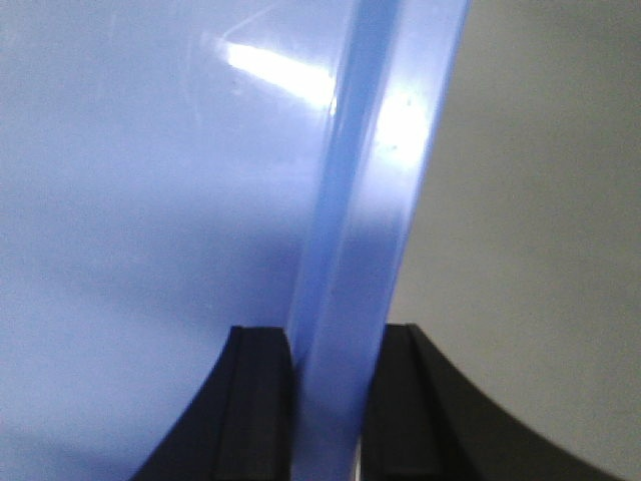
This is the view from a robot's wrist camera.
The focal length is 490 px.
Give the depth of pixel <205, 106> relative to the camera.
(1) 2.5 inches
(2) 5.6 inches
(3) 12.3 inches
2
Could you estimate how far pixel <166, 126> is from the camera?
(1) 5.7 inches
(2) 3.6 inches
1
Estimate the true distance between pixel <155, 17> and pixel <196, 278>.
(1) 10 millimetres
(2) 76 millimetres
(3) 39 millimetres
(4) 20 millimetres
2
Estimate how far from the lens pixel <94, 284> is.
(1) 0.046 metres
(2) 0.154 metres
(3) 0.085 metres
2
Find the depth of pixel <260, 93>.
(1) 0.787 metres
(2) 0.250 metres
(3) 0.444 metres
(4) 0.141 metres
4
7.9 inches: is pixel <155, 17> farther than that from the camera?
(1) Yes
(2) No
2
